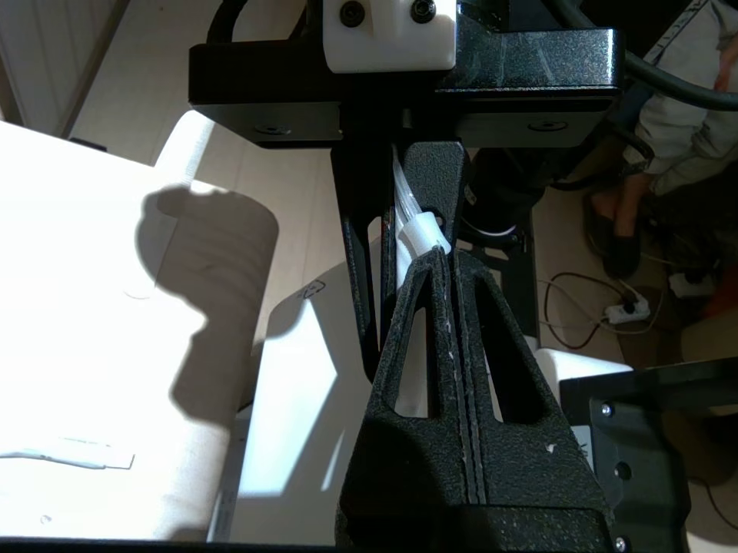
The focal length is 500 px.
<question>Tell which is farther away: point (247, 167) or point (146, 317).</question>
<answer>Point (247, 167), by depth.</answer>
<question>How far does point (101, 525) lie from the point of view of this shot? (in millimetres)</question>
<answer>Estimated at 272mm.</answer>
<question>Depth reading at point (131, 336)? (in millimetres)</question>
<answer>320mm, roughly.</answer>
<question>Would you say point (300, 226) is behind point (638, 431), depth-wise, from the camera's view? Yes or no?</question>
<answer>Yes</answer>
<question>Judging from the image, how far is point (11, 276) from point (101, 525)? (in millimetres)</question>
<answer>155mm or so.</answer>
